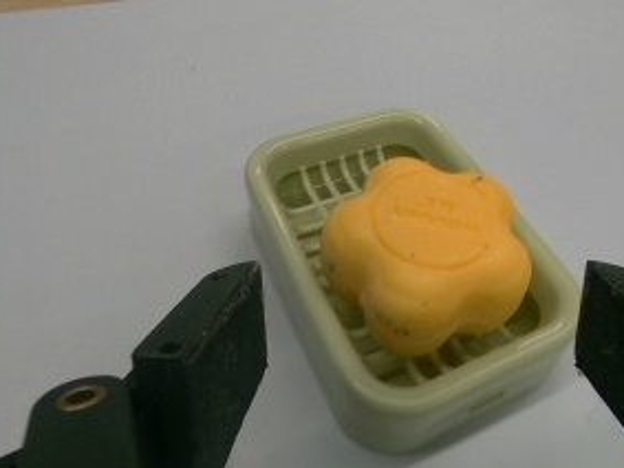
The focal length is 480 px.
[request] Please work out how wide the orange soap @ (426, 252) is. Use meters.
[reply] Roughly 0.063 m
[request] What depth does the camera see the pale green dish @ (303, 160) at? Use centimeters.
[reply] Roughly 19.2 cm
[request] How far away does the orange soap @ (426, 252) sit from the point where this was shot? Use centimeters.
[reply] Roughly 14.3 cm
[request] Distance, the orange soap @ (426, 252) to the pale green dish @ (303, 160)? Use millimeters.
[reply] Roughly 76 mm
